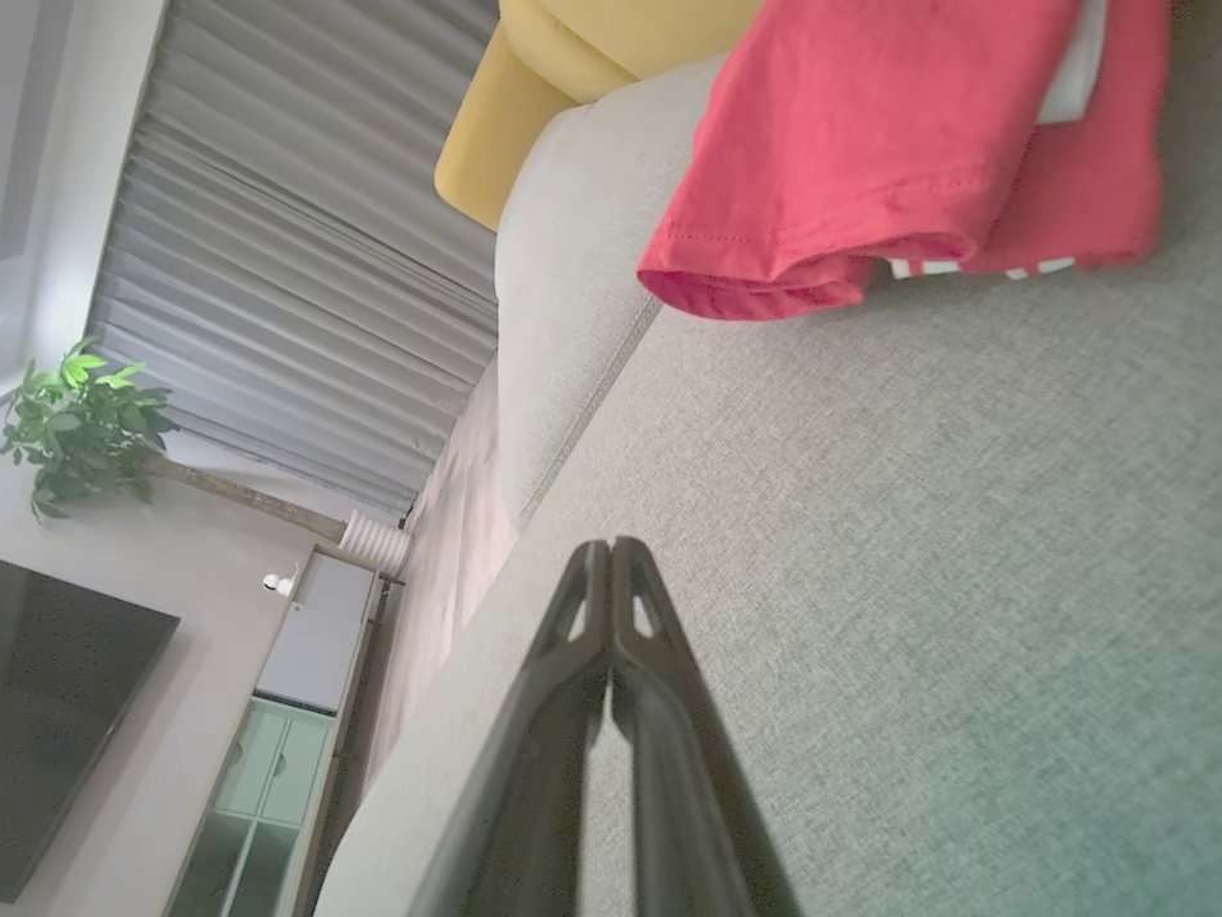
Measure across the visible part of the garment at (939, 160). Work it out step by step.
True size ≈ 12.8 cm
Endpoints: (691, 160), (1157, 160)
Size in pixels = 1157 − 691 = 466 px
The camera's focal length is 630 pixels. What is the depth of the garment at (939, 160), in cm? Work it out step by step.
Depth = focal length × true size ÷ size in pixels = 630 × 12.8 ÷ 466 = 17.3 cm
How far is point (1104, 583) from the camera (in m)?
0.121
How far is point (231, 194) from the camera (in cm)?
320.8
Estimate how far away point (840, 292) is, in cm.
19.8
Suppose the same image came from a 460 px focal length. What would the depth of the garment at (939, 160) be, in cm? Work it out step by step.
Depth = focal length × true size ÷ size in pixels = 460 × 12.8 ÷ 466 = 12.6 cm
